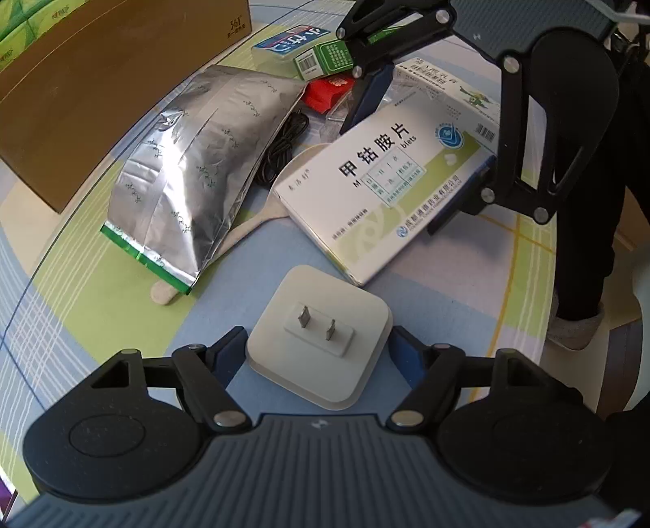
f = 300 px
The z-distance from the camera to the surface at (x=232, y=50) is 0.31 m.
The z-distance from the camera to the surface at (x=501, y=237) is 0.20 m.
The z-distance from the camera to the surface at (x=412, y=54) is 0.30 m.
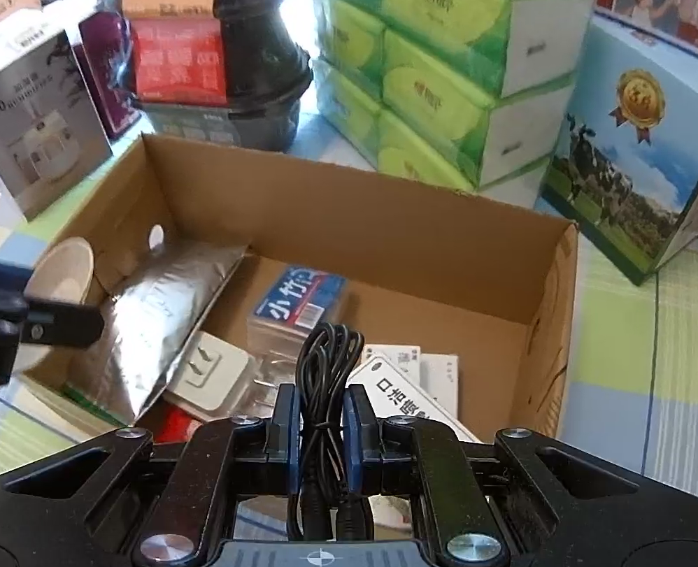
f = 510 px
The z-distance from the camera to the surface at (x=97, y=33) is 0.46 m.
The z-distance from the camera to the surface at (x=454, y=141) is 0.38 m.
The z-distance from the camera to the surface at (x=624, y=447) is 0.35 m.
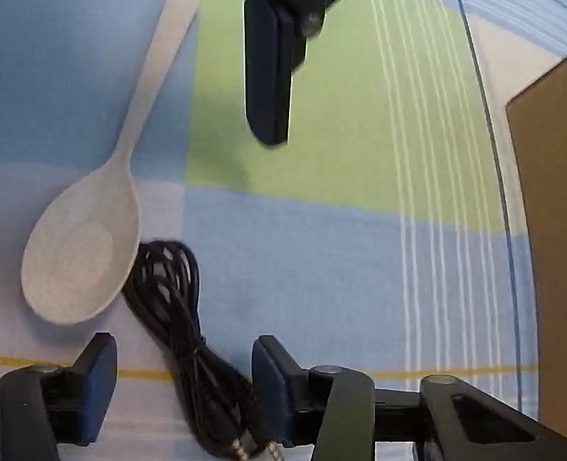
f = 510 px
The z-distance from the camera to the surface at (x=310, y=111) is 0.19 m.
The z-distance from the camera to the surface at (x=491, y=304) is 0.20 m.
The z-distance from the camera to the surface at (x=461, y=141) is 0.23 m.
